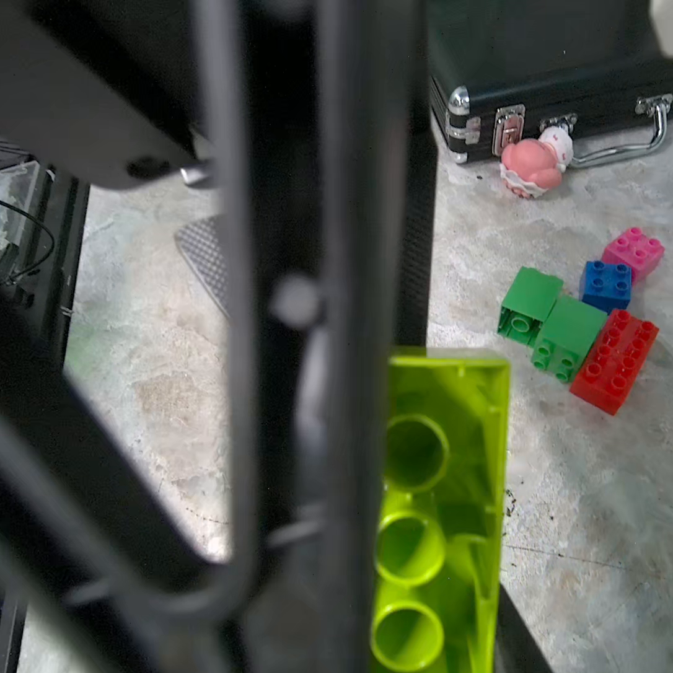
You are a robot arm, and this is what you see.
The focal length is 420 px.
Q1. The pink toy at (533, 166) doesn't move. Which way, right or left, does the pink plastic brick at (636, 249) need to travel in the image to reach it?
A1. left

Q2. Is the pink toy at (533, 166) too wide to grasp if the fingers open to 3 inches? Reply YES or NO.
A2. NO

